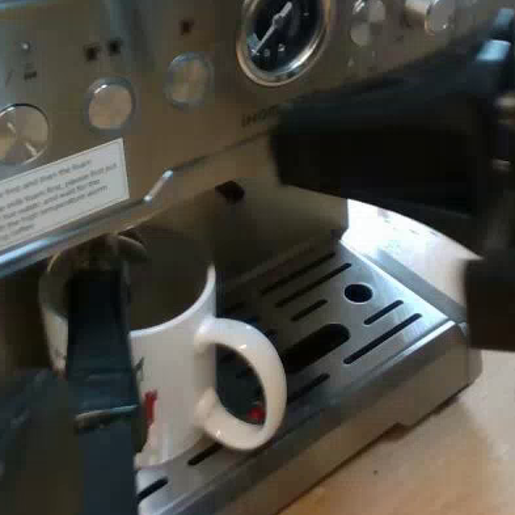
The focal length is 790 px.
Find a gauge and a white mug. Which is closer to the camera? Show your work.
Gauge: at (287, 8), depth ≈ 28.5 cm
White mug: at (177, 329), depth ≈ 35.2 cm
Depths: 28.5 < 35.2
Answer: gauge
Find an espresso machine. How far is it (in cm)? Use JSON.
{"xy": [81, 74], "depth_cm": 23.8}
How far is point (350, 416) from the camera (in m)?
0.440
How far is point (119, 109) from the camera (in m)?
0.253
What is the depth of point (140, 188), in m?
0.275
